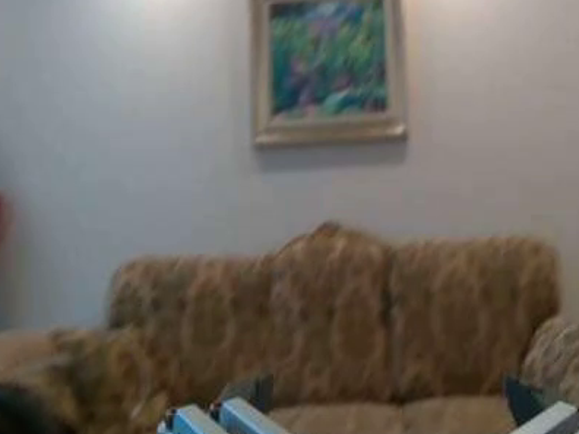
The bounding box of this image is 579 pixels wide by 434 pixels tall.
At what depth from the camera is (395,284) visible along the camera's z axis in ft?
6.693

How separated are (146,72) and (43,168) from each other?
65.3 centimetres

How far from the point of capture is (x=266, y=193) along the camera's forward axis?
8.037 ft

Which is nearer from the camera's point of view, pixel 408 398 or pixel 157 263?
pixel 408 398

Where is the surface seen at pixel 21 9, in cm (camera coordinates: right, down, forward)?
(-138.3, -81.3, 273.0)

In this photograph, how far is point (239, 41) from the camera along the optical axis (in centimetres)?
251.4

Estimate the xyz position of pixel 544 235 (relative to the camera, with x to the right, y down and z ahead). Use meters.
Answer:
(1.247, 0.068, 2.178)

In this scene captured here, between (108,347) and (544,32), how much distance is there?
2227mm

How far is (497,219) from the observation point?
7.326ft

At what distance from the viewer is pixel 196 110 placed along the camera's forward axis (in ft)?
8.318

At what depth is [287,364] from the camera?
6.698 ft

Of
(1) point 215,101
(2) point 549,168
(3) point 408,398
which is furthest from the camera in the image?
(1) point 215,101

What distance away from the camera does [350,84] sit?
94.45 inches

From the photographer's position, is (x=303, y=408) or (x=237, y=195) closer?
(x=303, y=408)

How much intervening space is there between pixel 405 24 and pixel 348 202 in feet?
2.414

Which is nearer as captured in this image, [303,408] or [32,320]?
[303,408]

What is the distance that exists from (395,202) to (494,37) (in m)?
0.799

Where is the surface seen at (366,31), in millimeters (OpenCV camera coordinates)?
(391, -702, 2384)

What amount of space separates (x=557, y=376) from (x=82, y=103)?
2.425 m

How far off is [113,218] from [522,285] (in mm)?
2000

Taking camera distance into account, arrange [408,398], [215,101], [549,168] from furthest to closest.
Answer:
1. [215,101]
2. [549,168]
3. [408,398]

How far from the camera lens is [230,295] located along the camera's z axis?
2158 millimetres

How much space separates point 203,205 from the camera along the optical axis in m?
2.501
